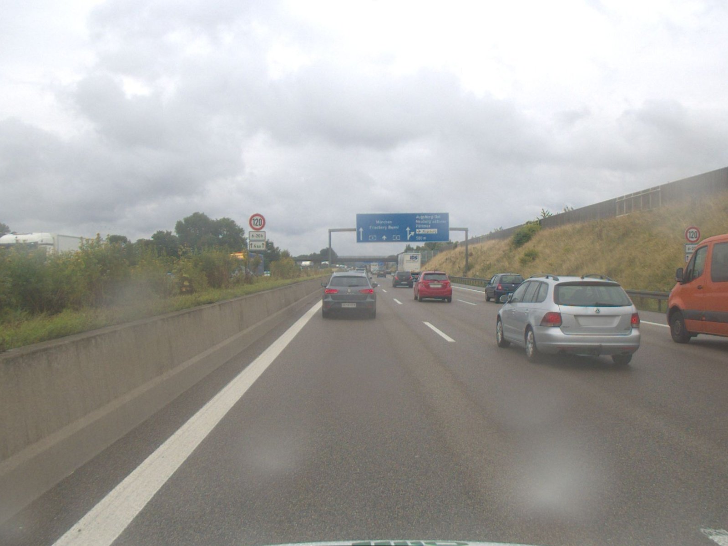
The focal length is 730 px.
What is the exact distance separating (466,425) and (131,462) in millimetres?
3190

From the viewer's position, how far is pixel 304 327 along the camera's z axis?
19.4 m

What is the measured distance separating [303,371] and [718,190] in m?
48.6

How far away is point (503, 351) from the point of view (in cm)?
1427

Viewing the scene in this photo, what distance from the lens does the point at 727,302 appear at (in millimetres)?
14637

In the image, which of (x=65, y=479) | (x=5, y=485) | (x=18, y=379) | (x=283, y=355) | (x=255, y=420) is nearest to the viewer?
(x=5, y=485)

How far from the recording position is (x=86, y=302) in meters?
10.9

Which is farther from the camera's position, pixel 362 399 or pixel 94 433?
pixel 362 399

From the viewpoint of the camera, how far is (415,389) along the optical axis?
9.49m

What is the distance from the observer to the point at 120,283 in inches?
522

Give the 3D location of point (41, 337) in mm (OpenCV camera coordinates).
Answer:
(-2494, 474, 5707)

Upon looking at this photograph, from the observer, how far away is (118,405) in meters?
6.60

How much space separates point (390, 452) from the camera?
622 cm

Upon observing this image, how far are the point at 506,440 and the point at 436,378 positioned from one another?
398 cm

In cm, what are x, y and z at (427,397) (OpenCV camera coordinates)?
(76, 144, 895)

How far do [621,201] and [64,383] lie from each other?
70680 mm

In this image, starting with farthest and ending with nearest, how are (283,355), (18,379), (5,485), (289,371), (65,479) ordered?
(283,355)
(289,371)
(65,479)
(18,379)
(5,485)

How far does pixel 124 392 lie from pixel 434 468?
10.0ft

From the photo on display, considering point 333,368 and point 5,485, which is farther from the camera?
point 333,368

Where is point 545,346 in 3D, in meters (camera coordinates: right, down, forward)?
(2.96, 1.14, 11.95)

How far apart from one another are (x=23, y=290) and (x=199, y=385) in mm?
2489

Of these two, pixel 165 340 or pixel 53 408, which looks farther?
pixel 165 340

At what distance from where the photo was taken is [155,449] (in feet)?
20.4
